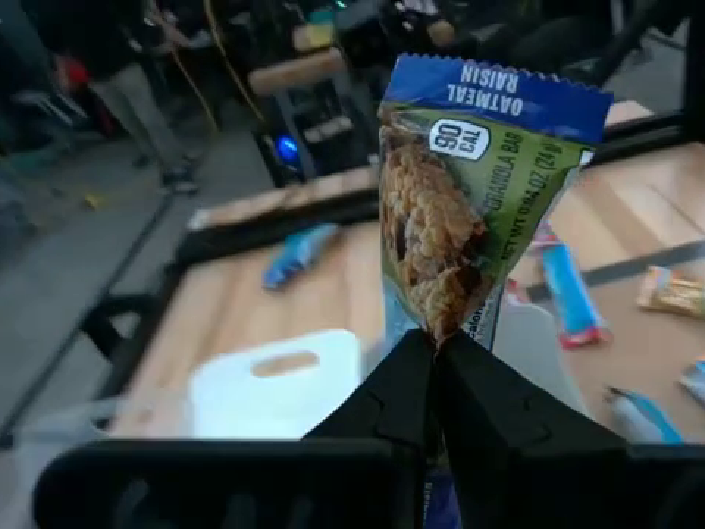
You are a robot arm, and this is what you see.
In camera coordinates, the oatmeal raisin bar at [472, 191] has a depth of 0.3 feet.
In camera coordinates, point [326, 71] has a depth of 6.1 feet.
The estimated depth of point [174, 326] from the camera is 2.0 feet.
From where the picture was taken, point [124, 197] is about 12.4 feet away.
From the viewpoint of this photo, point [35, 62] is 14.6 feet away.
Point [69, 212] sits 12.7 feet from the camera.
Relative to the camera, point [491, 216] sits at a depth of 0.3 feet.
